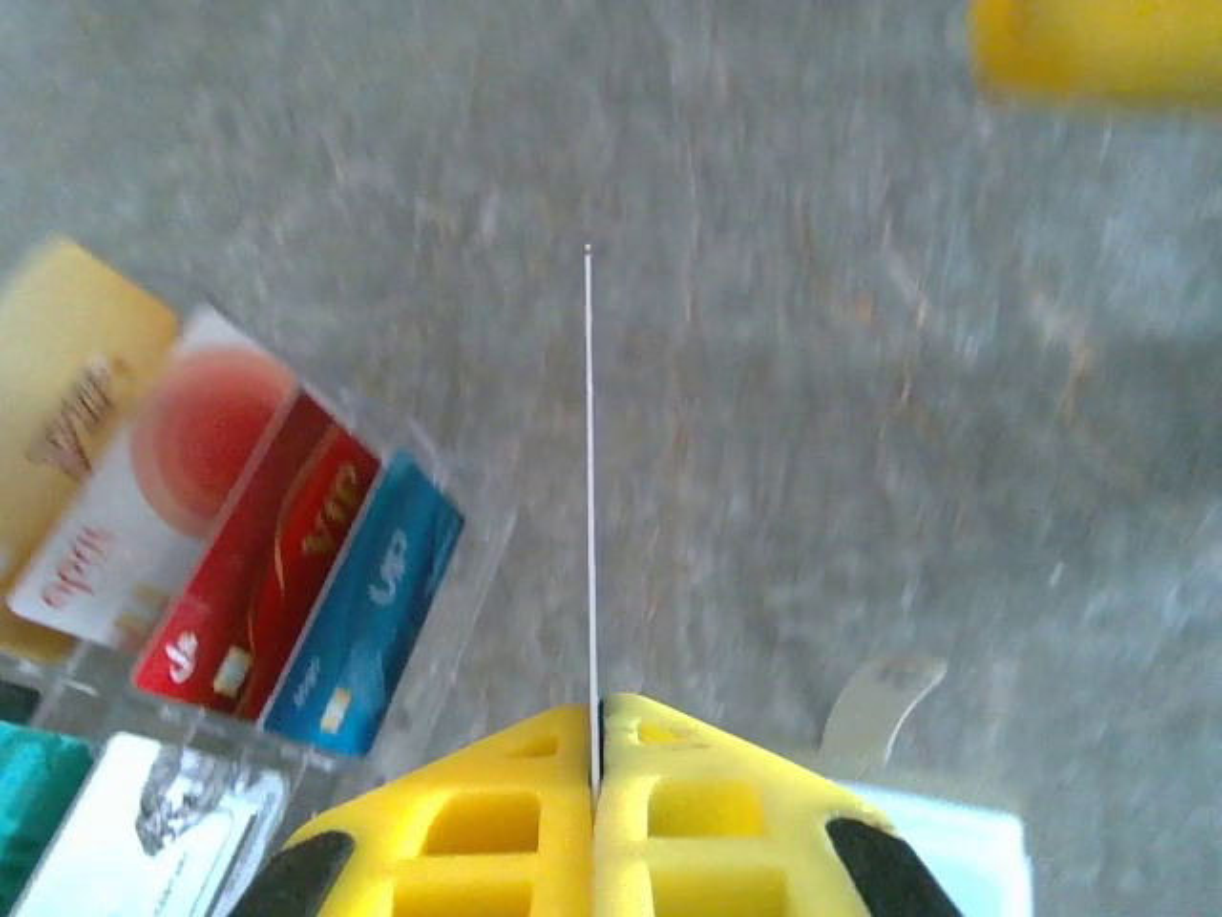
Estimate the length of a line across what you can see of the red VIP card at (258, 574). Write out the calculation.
Physical span ≈ 8.2 cm
Edge pixels: (193, 702), (336, 425)
Span in pixels = √((336 − 193)² + (702 − 425)²) = 312 px
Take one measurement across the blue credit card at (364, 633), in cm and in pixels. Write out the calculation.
Physical span ≈ 8.3 cm
Edge pixels: (311, 743), (436, 487)
Span in pixels = √((436 − 311)² + (743 − 487)²) = 285 px
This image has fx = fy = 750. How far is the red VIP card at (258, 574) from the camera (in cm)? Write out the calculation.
Distance = focal length × physical span ÷ span in pixels = 750 × 8.2 ÷ 312 = 19.7 cm
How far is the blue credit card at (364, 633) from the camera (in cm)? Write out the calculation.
Distance = focal length × physical span ÷ span in pixels = 750 × 8.3 ÷ 285 = 21.8 cm
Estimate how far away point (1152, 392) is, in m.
0.30
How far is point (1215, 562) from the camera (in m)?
0.27
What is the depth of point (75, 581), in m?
0.17
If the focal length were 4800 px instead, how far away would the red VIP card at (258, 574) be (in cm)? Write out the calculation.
Distance = focal length × physical span ÷ span in pixels = 4800 × 8.2 ÷ 312 = 126.2 cm
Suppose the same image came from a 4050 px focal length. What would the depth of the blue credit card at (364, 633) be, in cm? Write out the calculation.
Distance = focal length × physical span ÷ span in pixels = 4050 × 8.3 ÷ 285 = 117.9 cm
